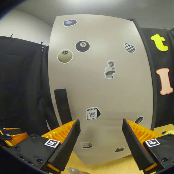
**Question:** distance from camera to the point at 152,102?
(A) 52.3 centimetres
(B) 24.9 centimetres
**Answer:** B

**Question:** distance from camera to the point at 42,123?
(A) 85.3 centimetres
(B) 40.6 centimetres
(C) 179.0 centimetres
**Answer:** A

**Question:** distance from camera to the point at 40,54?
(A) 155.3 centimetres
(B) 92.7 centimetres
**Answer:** B

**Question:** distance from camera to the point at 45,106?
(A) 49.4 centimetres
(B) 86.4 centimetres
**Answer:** B

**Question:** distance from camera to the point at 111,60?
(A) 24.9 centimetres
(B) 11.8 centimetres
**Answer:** A

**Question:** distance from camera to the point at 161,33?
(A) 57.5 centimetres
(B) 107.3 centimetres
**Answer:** A

